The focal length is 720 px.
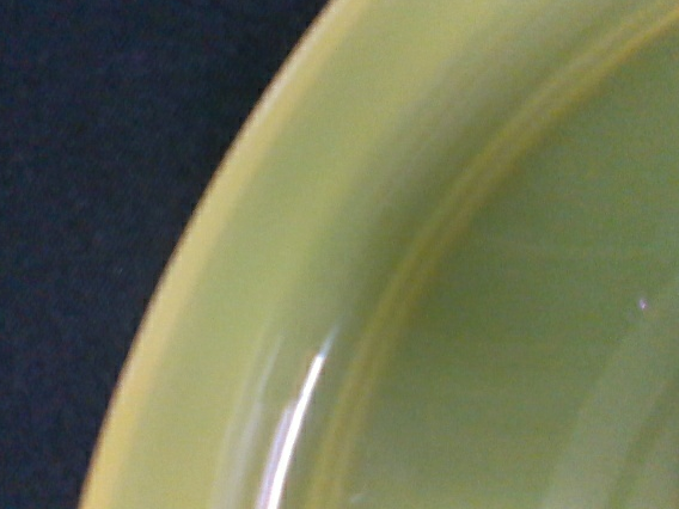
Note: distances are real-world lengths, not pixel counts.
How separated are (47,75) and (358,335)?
3.9 cm

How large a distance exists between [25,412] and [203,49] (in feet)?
0.13

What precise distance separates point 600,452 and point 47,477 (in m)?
0.05

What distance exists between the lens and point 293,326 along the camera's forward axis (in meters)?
0.06

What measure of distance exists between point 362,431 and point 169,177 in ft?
0.10

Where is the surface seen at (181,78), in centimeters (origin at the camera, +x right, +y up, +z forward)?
(-1.5, 1.7, 7.1)

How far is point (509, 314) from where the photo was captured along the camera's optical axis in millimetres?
69

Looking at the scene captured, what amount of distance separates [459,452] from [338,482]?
0.01 metres

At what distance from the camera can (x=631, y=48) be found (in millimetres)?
69

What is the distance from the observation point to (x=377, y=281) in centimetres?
6.9

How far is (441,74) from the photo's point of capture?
0.06 meters

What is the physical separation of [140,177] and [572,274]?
0.04 metres

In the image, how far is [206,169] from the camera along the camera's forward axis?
71 millimetres

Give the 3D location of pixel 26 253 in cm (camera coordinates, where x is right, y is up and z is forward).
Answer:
(-3.0, 0.0, 7.1)

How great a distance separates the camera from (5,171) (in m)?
0.07

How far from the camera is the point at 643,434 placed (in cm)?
6.7

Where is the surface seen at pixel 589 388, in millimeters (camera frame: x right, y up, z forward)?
(23, -12, 68)

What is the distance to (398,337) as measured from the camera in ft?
0.23
